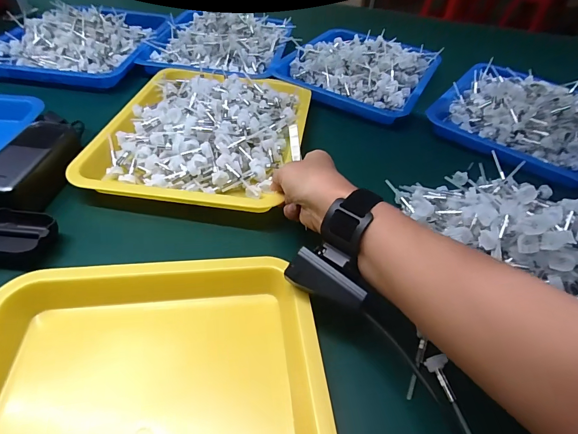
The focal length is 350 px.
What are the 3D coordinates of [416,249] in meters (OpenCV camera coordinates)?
(0.090, 0.023, 0.249)

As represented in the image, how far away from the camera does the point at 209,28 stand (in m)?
0.702

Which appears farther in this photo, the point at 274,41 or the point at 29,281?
the point at 274,41

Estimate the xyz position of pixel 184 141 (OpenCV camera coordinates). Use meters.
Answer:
(-0.130, -0.094, 0.437)

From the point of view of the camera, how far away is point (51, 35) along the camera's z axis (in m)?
0.627

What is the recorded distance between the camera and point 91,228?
383mm

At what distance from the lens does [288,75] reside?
65.6 cm

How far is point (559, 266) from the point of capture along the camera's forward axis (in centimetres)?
32.4

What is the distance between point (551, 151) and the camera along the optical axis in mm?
525

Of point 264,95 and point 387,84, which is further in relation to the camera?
point 387,84

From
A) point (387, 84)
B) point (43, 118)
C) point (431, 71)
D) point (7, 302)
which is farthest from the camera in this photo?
point (431, 71)

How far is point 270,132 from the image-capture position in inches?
19.29

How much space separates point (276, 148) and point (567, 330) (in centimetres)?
37.3

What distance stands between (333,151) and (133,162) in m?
0.405

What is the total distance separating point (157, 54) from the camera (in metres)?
0.663

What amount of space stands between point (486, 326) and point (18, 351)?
13.49 inches

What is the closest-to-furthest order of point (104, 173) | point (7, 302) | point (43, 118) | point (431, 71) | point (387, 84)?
point (7, 302) < point (104, 173) < point (43, 118) < point (387, 84) < point (431, 71)

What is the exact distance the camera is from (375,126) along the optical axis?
2.124 ft

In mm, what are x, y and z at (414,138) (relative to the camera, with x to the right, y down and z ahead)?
(219, -137, 613)

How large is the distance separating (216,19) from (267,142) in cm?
39.8

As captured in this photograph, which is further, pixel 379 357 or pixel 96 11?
pixel 96 11

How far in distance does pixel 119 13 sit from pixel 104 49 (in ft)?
0.370

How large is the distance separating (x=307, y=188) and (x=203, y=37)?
51.2 centimetres
